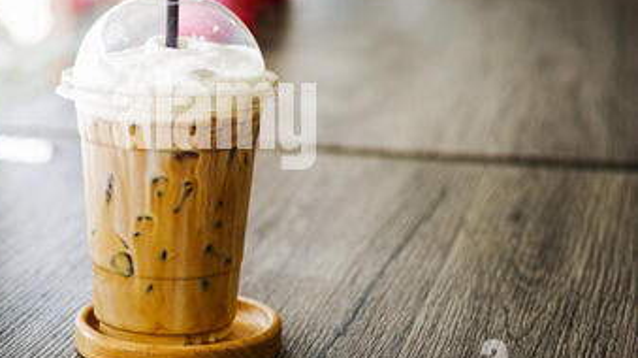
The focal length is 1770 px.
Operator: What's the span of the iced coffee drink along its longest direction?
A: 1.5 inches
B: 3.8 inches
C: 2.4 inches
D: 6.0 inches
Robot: D
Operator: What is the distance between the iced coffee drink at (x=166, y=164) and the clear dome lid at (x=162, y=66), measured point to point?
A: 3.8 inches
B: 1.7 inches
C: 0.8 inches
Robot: B
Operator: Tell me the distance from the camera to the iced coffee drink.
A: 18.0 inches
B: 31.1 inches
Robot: B
